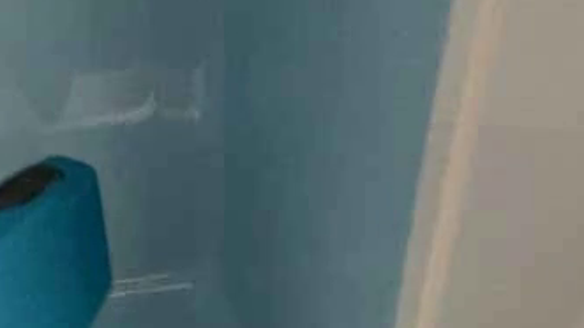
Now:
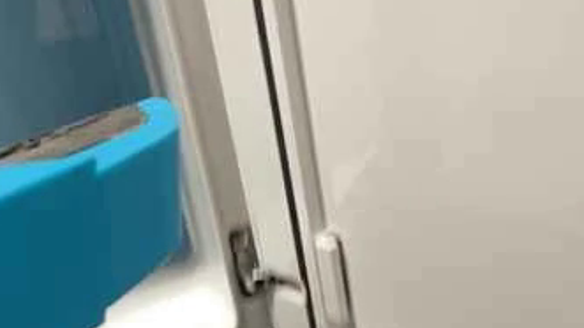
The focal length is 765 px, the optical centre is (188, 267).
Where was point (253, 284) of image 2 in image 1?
out of view
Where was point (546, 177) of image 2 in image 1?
out of view
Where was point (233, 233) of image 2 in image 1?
out of view
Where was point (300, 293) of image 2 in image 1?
out of view
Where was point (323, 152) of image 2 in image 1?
out of view
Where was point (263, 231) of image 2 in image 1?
out of view
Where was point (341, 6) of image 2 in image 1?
out of view
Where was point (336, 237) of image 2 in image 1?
out of view
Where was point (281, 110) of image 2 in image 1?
out of view
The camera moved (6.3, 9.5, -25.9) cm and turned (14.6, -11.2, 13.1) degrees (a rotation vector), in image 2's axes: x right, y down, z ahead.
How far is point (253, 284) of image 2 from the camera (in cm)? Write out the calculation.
In image 1: out of view, so can't triangulate
Depth by eye ≈ 31.9 cm
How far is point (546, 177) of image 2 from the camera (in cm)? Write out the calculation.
In image 1: out of view, so can't triangulate
Depth by eye ≈ 19.7 cm
